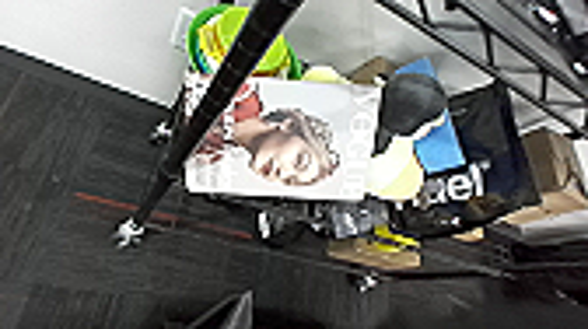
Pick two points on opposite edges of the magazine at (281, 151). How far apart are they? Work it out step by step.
True span ≈ 15.9 cm
Opposite edges: (278, 193), (287, 82)
Span in pixels = √((287 - 278)² + (193 - 82)²) = 111 px
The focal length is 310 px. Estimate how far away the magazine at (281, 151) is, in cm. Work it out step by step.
Depth = focal length · true span / span in pixels = 310 · 15.9 / 111 = 44.4 cm
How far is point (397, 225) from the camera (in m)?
0.666
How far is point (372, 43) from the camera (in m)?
0.636
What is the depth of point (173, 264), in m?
0.972
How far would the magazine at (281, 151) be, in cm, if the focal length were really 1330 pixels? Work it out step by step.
Depth = focal length · true span / span in pixels = 1330 · 15.9 / 111 = 190.5 cm
